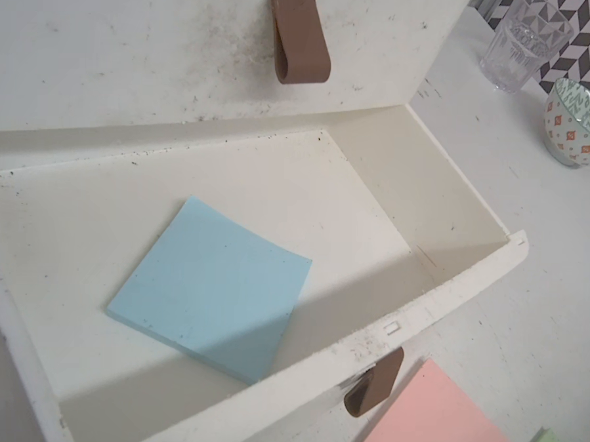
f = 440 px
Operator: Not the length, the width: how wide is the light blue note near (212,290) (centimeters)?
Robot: 8.1 centimetres
